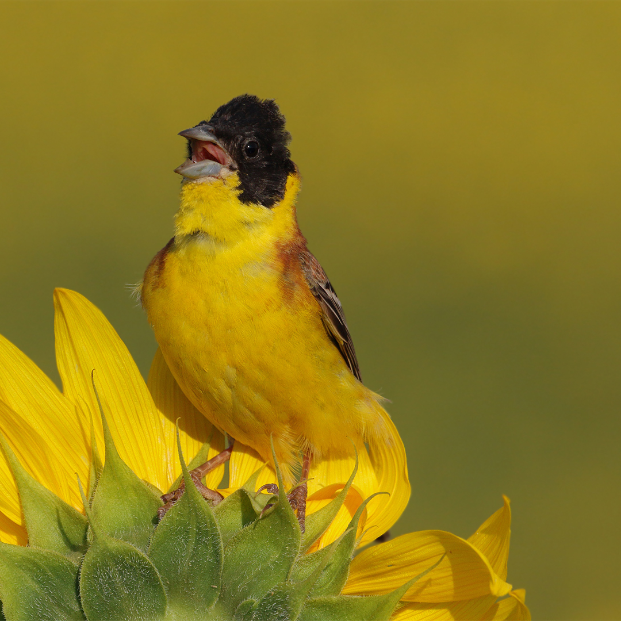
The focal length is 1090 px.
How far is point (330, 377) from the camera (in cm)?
42.3
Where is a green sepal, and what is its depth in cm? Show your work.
Position in the image: (189, 549)
Edges: (178, 428), (189, 618)
Size in pixels = sqrt((189 - 178)^2 + (618 - 428)^2) = 190 px
Actual size: about 5.1 cm
Distance = focal length * actual size / size in pixels = 1090 * 5.1 / 190 = 29.3 cm
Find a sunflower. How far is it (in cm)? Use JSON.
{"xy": [100, 504], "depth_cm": 30.6}
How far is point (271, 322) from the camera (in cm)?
41.1
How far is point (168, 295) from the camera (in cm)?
41.0
